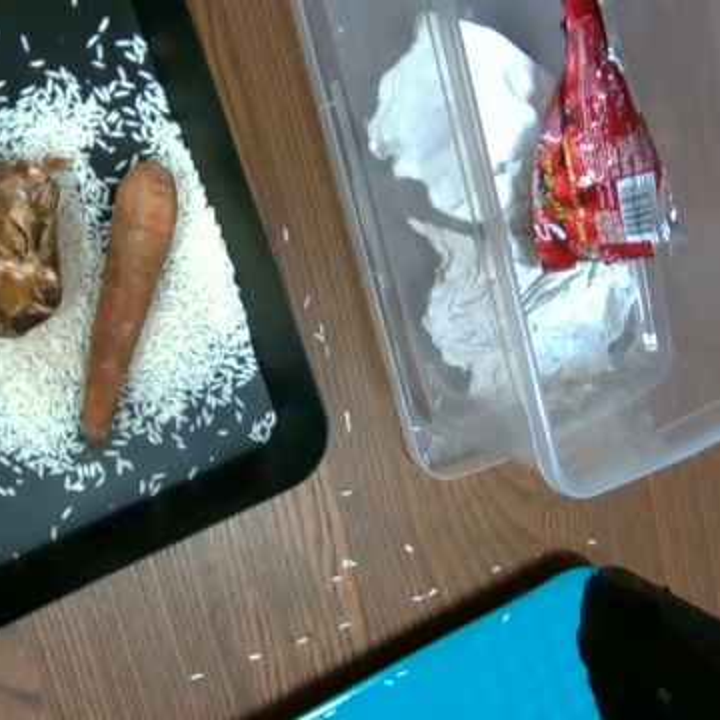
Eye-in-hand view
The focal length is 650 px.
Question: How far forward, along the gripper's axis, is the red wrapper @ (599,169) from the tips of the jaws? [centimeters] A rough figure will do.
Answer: 27 centimeters ahead.

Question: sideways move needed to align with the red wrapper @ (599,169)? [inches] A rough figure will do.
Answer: Close to 7 inches to the right.

